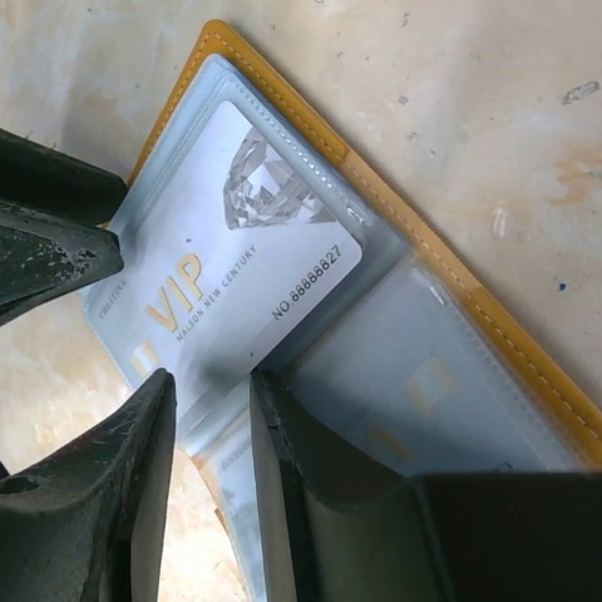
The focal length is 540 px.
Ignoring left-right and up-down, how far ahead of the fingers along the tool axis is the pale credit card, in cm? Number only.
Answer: 2.3
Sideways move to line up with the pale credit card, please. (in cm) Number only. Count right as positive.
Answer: 0.6
